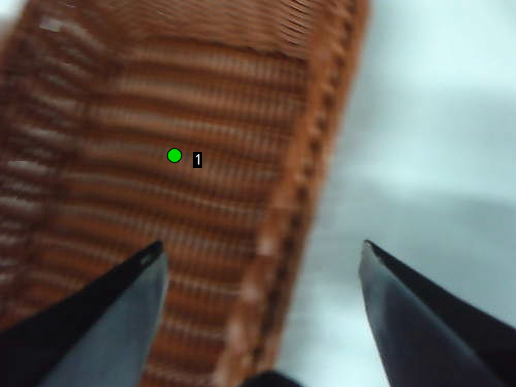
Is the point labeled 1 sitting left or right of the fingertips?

left

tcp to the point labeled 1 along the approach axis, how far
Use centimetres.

15.7

